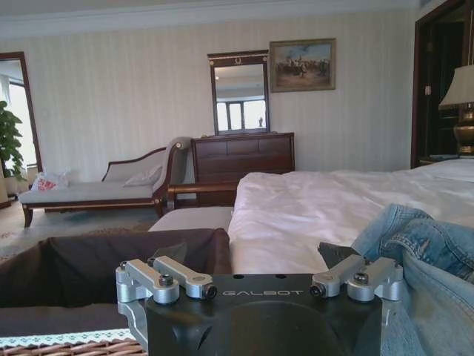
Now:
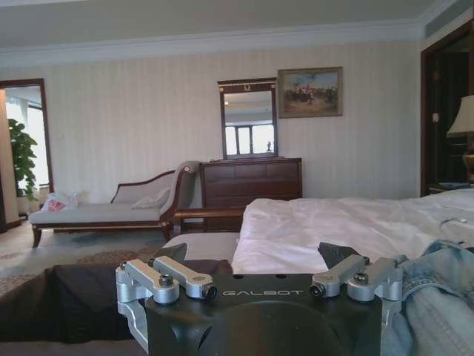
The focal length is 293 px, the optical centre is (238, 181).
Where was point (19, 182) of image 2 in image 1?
[6, 162]
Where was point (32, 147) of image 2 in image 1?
[17, 125]
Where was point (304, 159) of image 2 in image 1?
[296, 134]
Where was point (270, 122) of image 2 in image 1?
[262, 98]
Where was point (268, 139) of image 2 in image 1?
[260, 114]
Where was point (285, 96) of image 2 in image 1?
[277, 69]
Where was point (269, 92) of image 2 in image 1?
[261, 65]
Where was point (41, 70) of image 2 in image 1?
[20, 42]
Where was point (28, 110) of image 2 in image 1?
[10, 87]
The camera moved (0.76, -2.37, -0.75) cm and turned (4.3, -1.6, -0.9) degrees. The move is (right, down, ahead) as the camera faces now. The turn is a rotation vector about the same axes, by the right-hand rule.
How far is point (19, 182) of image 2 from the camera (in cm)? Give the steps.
Match in image 1: (6, 162)
Lens distortion: small
Without the rotation = (6, 162) rotated by (-4.3, 1.6, 0.9) degrees = (20, 181)
Parallax in x = 20 − 19 = 1 px, too small to triangulate
Depth by eye ≈ 483.5 cm
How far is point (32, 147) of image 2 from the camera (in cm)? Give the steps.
Match in image 1: (17, 125)
Lens distortion: small
Without the rotation = (17, 125) rotated by (-4.3, 1.6, 0.9) degrees = (33, 145)
Parallax in y = 145 − 147 = -2 px, too small to triangulate
Depth by eye ≈ 485.4 cm
